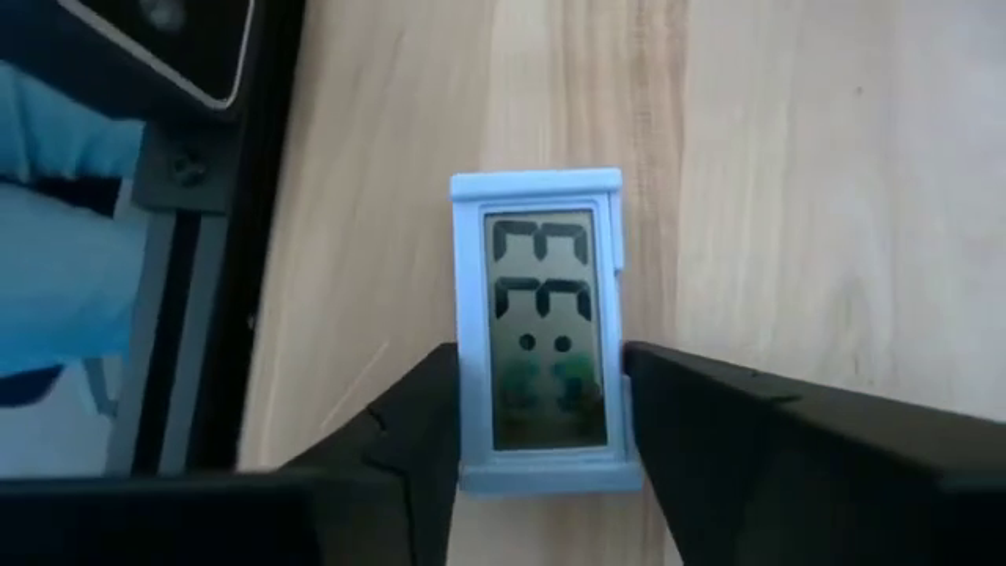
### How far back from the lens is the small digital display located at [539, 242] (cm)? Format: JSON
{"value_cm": 10.4}

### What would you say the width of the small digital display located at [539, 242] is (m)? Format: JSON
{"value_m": 0.022}

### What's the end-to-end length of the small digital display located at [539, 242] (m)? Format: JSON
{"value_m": 0.047}

